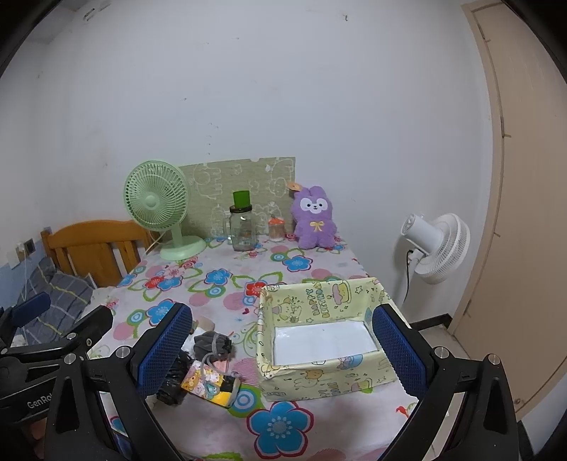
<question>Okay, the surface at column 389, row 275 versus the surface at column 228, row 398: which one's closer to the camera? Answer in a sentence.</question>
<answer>In the depth comparison of the surface at column 389, row 275 and the surface at column 228, row 398, the closer one is the surface at column 228, row 398.</answer>
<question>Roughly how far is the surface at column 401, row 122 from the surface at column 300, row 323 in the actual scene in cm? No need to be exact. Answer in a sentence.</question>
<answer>The surface at column 300, row 323 lies at a distance from the surface at column 401, row 122 of about 80 centimeters.</answer>
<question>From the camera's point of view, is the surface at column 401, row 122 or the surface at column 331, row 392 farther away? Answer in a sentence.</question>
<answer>Ranking the surface at column 331, row 392 and the surface at column 401, row 122 by depth, the farther comes out as the surface at column 401, row 122.</answer>
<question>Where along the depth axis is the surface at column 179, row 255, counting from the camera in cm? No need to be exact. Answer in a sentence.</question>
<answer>The z-distance from the camera to the surface at column 179, row 255 is 65 centimeters.</answer>
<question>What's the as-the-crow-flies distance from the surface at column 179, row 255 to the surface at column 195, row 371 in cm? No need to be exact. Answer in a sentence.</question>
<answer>The surface at column 179, row 255 and the surface at column 195, row 371 are 47 centimeters apart.</answer>
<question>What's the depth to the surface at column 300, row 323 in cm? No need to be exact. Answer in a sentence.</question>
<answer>Along the camera's viewing axis, the surface at column 300, row 323 is 36 centimeters out.</answer>
